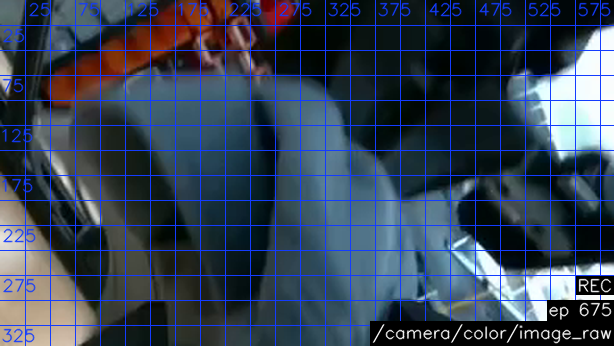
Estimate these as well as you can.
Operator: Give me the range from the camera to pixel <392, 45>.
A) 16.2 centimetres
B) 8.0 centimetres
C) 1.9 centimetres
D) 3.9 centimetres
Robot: A
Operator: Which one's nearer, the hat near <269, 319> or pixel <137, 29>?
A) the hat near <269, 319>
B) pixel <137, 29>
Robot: A
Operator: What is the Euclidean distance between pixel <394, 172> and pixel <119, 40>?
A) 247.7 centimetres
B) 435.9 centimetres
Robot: A
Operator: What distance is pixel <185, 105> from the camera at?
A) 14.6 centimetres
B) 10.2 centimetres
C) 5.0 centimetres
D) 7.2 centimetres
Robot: B
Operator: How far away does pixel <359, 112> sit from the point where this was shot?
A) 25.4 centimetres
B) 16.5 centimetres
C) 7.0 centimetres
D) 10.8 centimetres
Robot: B
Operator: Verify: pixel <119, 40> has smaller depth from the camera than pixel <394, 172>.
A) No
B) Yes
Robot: A
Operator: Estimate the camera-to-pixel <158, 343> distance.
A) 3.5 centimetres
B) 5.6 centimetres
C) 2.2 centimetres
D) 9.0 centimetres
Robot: D
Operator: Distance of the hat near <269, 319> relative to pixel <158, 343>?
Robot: 2.0 centimetres.
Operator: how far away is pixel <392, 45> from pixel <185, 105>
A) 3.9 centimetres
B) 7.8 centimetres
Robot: B
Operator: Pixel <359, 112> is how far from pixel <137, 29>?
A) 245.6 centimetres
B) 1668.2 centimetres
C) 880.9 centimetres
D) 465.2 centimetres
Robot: A
